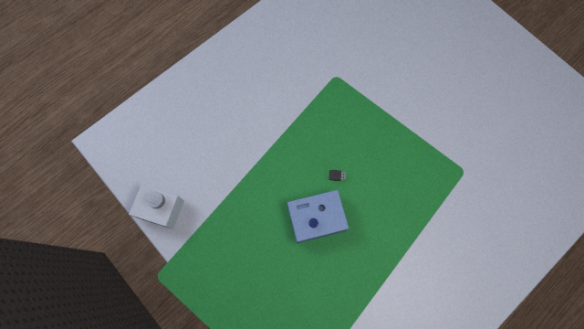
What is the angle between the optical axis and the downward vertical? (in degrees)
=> 16
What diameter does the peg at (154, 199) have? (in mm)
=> 28
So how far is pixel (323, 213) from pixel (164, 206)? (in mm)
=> 271
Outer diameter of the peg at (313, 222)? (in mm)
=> 16
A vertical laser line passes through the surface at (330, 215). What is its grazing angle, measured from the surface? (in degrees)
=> 90
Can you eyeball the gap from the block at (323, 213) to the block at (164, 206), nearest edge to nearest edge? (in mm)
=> 188
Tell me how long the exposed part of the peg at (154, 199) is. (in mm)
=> 15
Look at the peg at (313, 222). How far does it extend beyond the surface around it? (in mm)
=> 8
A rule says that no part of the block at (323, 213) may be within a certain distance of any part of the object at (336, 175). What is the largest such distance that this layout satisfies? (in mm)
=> 25
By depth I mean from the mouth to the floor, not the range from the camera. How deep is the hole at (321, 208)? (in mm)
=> 17
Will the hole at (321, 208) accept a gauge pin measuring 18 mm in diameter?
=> no
